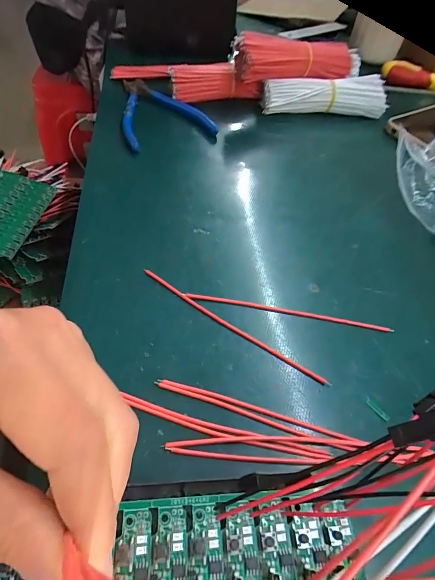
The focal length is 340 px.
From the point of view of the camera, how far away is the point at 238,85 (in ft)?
1.25

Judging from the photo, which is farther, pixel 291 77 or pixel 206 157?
pixel 291 77

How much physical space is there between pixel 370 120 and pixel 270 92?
0.13 meters

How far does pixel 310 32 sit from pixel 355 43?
2.42 inches

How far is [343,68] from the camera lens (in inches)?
15.96

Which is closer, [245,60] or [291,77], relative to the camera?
[245,60]

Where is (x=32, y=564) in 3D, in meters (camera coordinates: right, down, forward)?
(-0.050, 0.075, 0.091)

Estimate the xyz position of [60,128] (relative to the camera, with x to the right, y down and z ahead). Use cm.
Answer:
(-55.0, -56.5, 116.7)

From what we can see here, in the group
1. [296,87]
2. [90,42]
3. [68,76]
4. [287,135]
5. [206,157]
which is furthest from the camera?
[68,76]

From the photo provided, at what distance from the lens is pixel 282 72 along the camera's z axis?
1.230 feet

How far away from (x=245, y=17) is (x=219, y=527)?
77.9 centimetres

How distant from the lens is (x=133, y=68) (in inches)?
16.54

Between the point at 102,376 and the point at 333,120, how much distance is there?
42.1 cm

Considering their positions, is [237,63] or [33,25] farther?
[33,25]

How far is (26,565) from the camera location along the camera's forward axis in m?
0.09

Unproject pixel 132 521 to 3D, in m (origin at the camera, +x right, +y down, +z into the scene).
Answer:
(-0.035, 0.094, 0.137)

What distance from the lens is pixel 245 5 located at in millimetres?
632

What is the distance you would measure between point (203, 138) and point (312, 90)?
13.6 centimetres

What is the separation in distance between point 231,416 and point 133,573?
3.24 inches

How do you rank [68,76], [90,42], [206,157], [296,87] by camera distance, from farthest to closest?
1. [68,76]
2. [90,42]
3. [296,87]
4. [206,157]

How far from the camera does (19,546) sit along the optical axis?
9.2 cm

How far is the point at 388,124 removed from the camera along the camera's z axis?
15.30 inches

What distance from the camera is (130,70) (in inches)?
16.44
